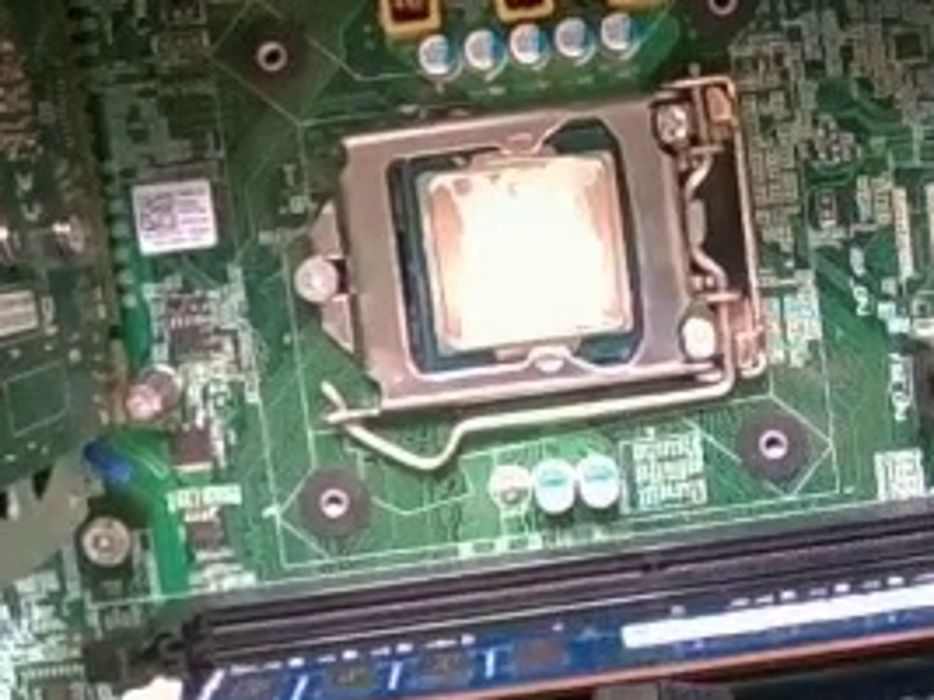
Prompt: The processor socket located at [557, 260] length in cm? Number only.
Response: 7

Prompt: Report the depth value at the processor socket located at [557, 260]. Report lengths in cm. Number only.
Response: 23

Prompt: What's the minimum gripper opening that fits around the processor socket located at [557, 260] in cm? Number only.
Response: 5

